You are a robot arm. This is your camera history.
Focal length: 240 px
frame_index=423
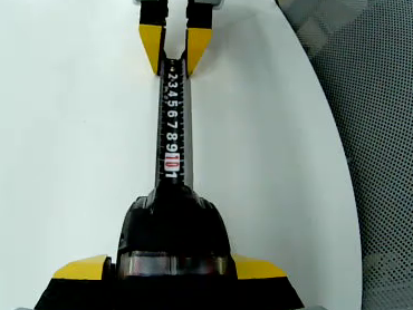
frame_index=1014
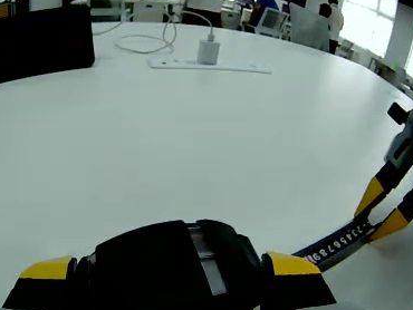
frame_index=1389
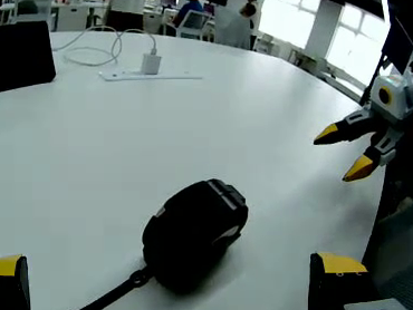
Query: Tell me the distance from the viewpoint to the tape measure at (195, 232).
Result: 15.5 cm.
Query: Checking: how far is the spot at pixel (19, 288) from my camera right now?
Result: 5.3 cm.
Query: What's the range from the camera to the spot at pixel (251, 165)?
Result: 38.2 cm.
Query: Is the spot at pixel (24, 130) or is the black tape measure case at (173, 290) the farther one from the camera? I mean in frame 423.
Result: The spot at pixel (24, 130).
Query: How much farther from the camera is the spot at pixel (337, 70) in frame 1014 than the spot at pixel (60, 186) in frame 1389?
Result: 65.0 cm.
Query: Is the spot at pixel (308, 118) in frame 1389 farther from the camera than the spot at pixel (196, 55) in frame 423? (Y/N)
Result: Y.
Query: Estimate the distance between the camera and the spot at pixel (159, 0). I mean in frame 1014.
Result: 271.8 cm.
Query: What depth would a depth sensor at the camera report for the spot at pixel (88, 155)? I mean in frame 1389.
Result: 28.1 cm.
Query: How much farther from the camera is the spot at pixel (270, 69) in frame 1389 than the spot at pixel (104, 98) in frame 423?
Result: 103.0 cm.
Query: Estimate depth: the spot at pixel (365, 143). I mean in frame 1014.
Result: 37.2 cm.
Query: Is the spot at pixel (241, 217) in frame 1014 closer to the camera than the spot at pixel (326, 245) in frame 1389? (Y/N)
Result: Y.
